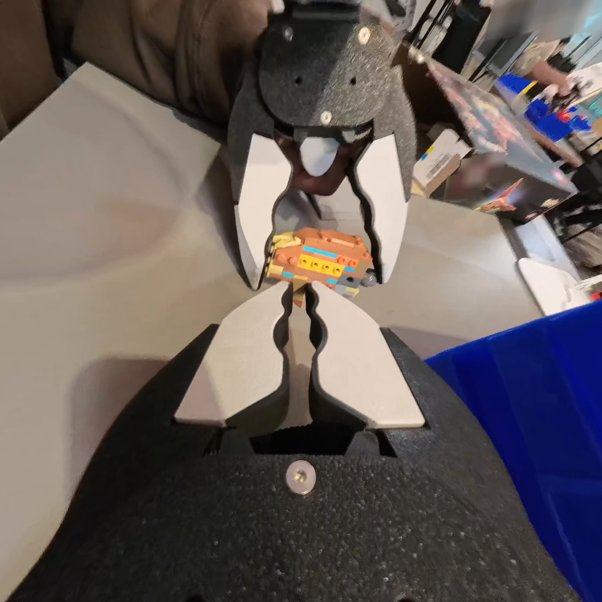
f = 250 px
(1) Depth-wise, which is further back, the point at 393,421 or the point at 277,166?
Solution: The point at 277,166.
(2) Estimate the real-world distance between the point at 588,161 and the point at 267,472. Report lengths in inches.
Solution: 168.4 inches.
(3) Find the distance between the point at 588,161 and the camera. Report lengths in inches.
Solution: 104.8 inches.
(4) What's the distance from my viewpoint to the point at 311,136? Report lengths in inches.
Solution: 6.2 inches.
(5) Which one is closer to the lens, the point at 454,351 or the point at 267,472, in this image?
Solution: The point at 267,472.
